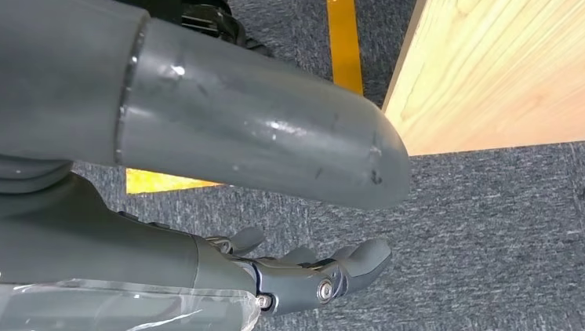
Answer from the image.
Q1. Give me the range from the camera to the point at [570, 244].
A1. 25.5 inches

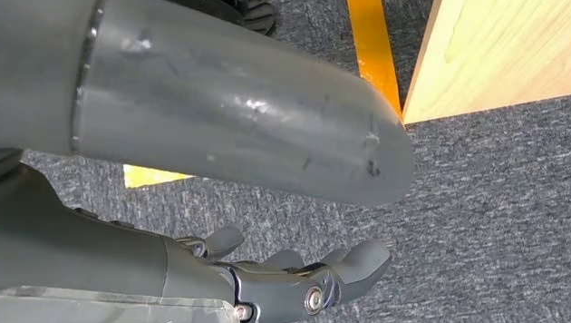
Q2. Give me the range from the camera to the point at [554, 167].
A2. 25.4 inches

